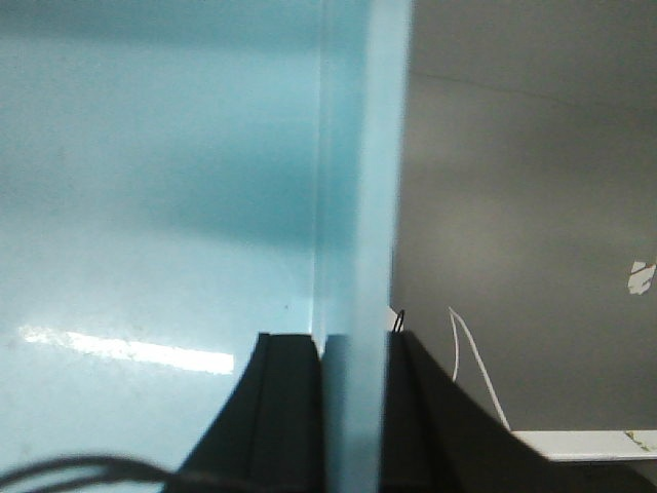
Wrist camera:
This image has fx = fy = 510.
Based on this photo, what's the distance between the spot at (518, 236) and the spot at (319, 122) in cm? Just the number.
98.1
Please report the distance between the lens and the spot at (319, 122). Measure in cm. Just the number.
17.6
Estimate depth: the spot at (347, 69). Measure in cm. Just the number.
10.6
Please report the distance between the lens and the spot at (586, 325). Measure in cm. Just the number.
106.9
